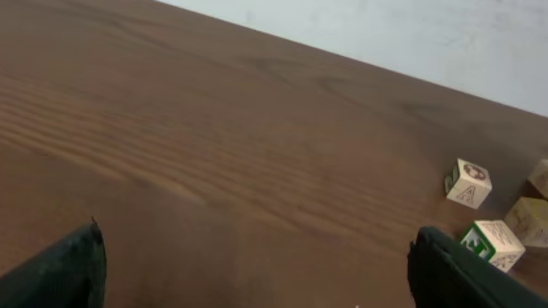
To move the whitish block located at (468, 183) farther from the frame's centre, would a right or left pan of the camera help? Left
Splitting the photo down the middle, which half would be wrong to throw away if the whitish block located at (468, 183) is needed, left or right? Right
